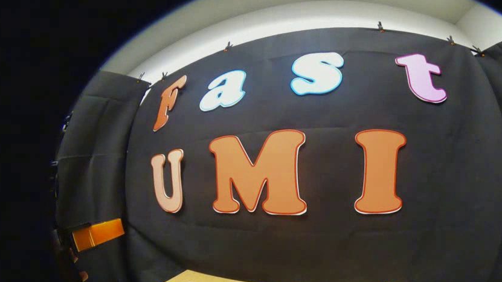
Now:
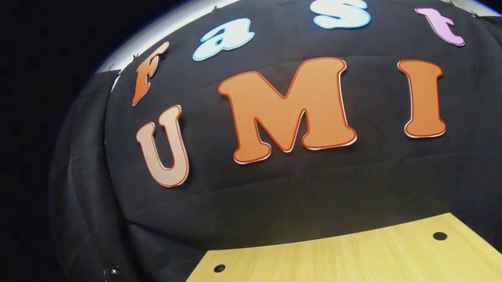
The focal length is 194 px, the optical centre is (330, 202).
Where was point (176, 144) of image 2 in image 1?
[176, 181]
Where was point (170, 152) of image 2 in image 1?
[171, 185]
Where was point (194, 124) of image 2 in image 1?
[191, 168]
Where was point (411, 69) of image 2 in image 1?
[368, 141]
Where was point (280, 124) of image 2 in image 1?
[247, 188]
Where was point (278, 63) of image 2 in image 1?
[254, 130]
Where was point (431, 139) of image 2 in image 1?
[384, 216]
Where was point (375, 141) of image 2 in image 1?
[325, 213]
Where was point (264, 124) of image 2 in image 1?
[236, 185]
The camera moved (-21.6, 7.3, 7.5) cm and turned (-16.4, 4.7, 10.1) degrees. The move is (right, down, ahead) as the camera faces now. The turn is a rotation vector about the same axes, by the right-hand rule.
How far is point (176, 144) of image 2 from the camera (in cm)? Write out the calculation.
Match in image 1: (176, 181)
Lens distortion: too large to triangulate
Depth by eye ≈ 47.5 cm
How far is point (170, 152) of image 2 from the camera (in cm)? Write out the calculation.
Match in image 1: (171, 185)
Lens distortion: too large to triangulate
Depth by eye ≈ 48.5 cm
